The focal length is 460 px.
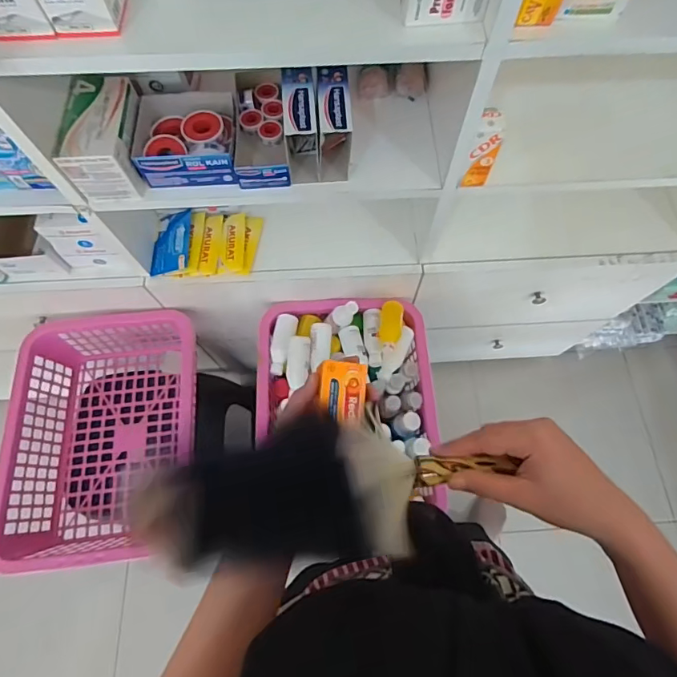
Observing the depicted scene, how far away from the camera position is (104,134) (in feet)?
1.757

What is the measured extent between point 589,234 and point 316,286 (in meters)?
0.508

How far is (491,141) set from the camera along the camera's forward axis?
0.522 meters

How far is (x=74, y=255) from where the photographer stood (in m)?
0.784

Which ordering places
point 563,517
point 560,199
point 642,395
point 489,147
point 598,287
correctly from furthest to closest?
1. point 642,395
2. point 598,287
3. point 560,199
4. point 489,147
5. point 563,517

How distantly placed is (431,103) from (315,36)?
0.868 ft

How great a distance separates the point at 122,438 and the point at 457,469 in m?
0.775

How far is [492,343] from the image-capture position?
1.214 meters

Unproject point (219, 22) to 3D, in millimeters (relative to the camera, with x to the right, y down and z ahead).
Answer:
(-118, -316, 431)

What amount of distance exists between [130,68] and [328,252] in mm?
511

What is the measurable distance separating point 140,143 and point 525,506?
595 millimetres

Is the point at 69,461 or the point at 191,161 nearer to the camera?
the point at 191,161

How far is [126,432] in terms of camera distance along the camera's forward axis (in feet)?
3.106

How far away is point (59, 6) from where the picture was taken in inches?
14.88

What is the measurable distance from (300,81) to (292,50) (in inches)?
3.91

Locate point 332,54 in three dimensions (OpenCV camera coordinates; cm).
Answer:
(-0.6, -29.8, 45.2)

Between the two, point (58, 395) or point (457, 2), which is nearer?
point (457, 2)

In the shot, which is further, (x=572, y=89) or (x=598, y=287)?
(x=598, y=287)

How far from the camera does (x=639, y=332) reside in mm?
1313

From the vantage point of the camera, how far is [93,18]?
385 mm

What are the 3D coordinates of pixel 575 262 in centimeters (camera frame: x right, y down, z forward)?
(43.9, -14.4, 82.3)

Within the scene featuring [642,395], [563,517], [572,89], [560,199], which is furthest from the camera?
[642,395]

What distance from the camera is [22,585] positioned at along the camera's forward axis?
1487mm
